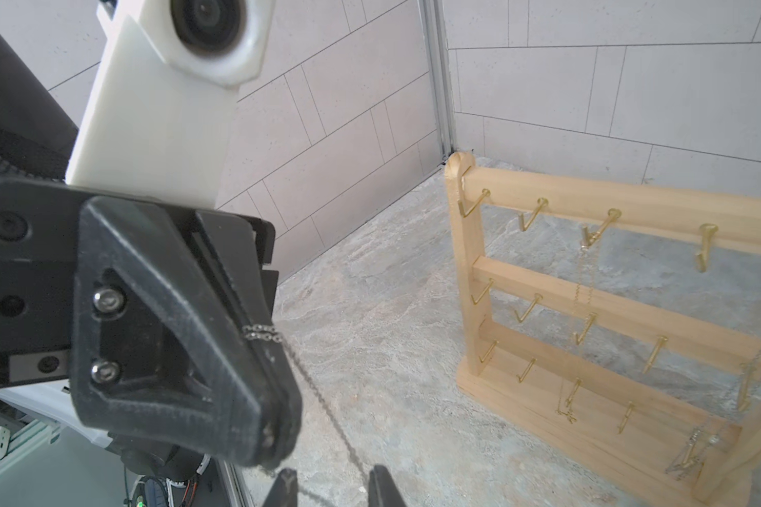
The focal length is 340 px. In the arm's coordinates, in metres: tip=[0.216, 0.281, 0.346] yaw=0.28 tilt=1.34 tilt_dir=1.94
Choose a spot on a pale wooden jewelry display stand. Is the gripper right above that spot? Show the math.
Pale wooden jewelry display stand: pixel (706, 500)
Spot straight below the gripper: (333, 481)
Offset right in the picture ≈ 0.222 m
Offset up in the picture ≈ 0.073 m (as if seen from straight overhead; perspective puts the point's pixel below the landing spot)
Picture right, in the arm's axes = (cos(yaw), sin(yaw)) = (cos(0.28), sin(0.28)) = (0.961, 0.276)
Picture up, in the arm's axes = (-sin(yaw), cos(yaw)) = (-0.276, 0.961)
Move = offset right * picture right + offset up * picture up = 0.222 * (0.961, 0.276) + 0.073 * (-0.276, 0.961) = (0.193, 0.131) m
Target = tip + move = (0.216, 0.281) + (0.193, 0.131) = (0.409, 0.412) m
Distance to move = sqrt(0.193^2 + 0.131^2) = 0.233 m
Lined up (within 0.02 m)? 0.233 >= 0.02, so no
